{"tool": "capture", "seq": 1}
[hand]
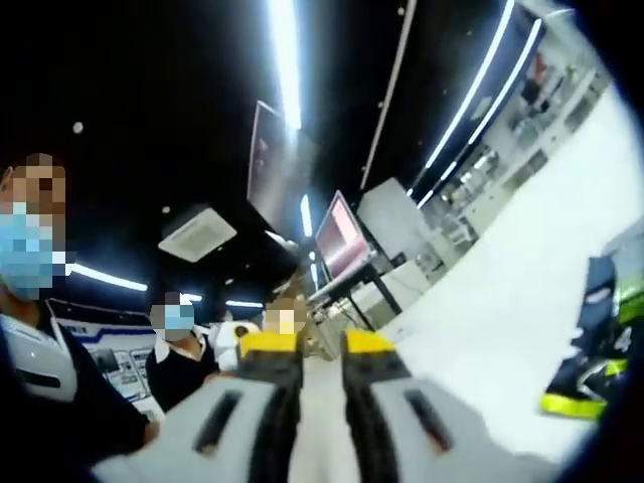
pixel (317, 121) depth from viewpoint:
247 centimeters.
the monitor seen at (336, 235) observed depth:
81 centimeters.
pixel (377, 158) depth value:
404 centimeters.
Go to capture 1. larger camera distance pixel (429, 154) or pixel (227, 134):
Pixel (429, 154).
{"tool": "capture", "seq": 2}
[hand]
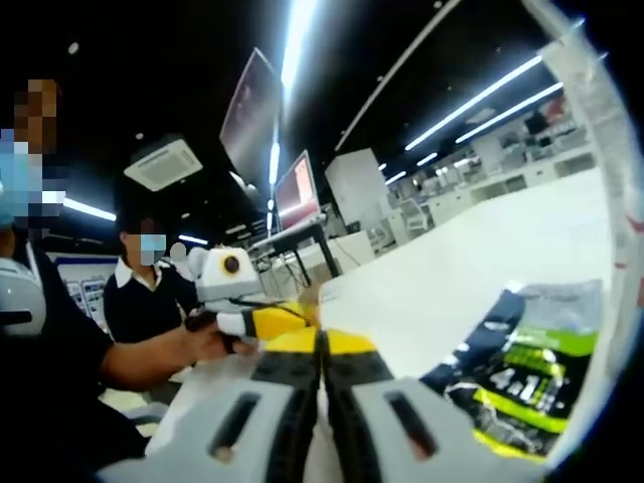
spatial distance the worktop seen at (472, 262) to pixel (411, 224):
329 centimeters.
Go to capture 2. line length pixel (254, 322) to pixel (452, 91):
476 centimeters.
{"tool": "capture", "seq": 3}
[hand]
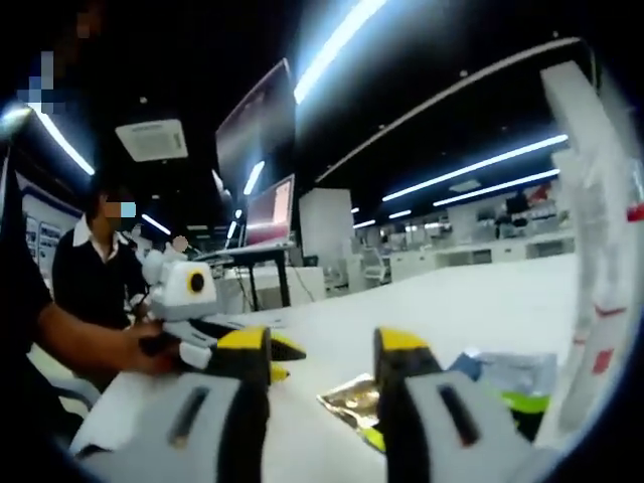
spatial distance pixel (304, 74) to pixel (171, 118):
159 centimeters.
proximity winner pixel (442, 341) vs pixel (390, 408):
Pixel (390, 408).
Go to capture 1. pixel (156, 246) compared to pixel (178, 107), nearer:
Pixel (178, 107).
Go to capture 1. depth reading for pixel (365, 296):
190 centimeters.
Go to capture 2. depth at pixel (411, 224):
330 centimeters.
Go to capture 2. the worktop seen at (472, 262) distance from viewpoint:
27 centimeters.
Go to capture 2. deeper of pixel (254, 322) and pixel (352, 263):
Pixel (352, 263).
